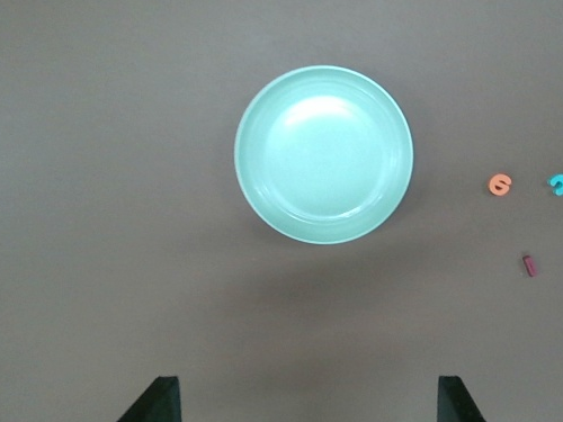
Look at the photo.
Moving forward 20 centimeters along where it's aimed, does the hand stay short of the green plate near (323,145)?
Yes
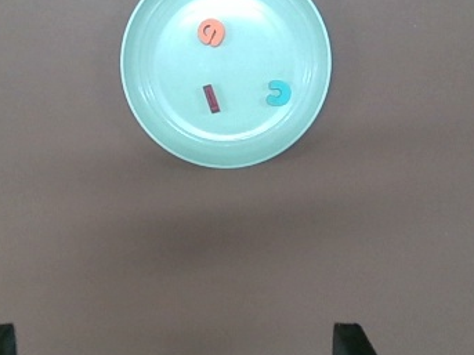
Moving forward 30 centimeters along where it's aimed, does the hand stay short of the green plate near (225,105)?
Yes
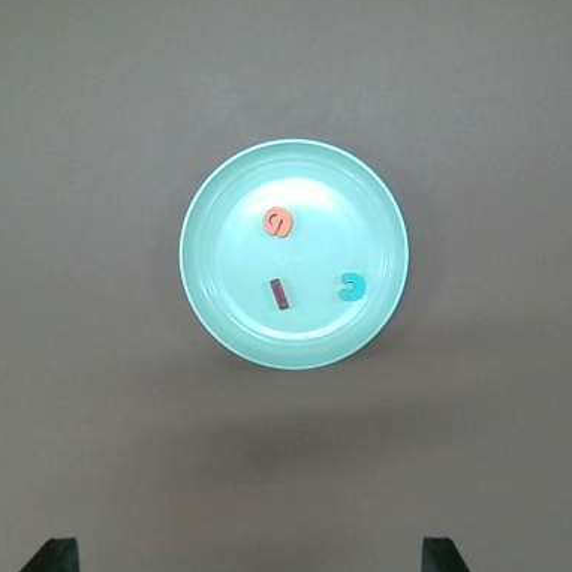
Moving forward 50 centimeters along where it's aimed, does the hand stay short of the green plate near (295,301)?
No
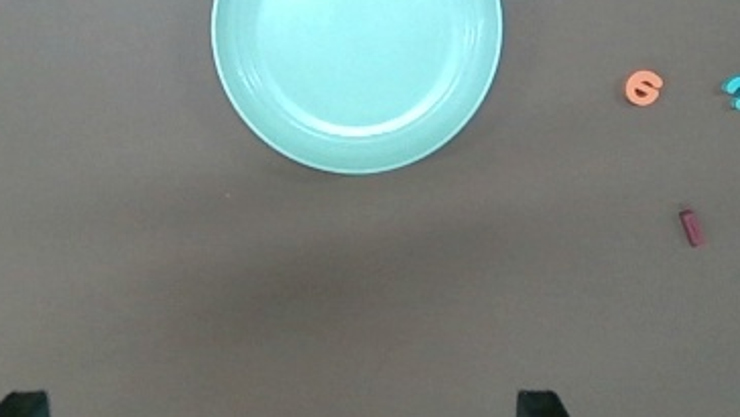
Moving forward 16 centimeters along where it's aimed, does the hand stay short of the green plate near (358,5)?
Yes
